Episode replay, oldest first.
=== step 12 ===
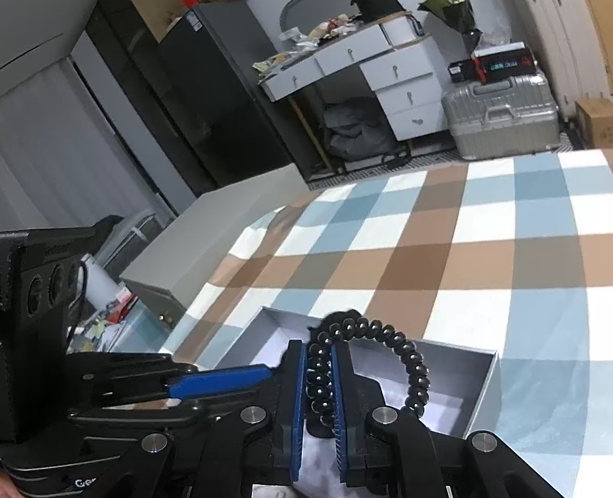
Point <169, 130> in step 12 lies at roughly 2.47 metres from the camera.
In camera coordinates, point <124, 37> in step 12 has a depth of 1.92 metres.
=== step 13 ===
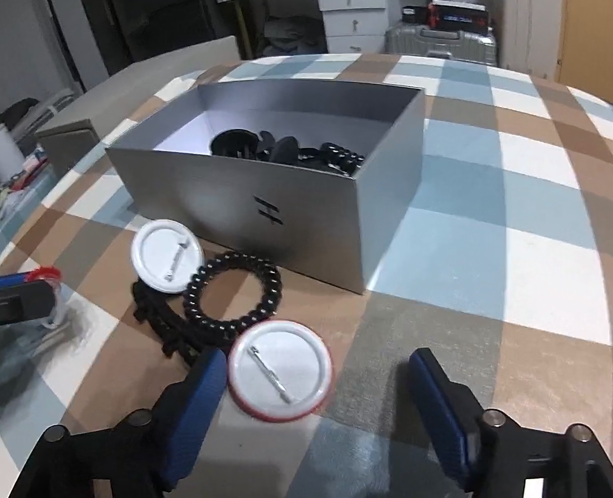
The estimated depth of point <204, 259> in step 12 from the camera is 0.51 metres.
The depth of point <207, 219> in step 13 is 0.17 metres.
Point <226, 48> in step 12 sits 1.66 metres from the camera.
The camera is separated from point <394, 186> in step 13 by 0.14 metres.
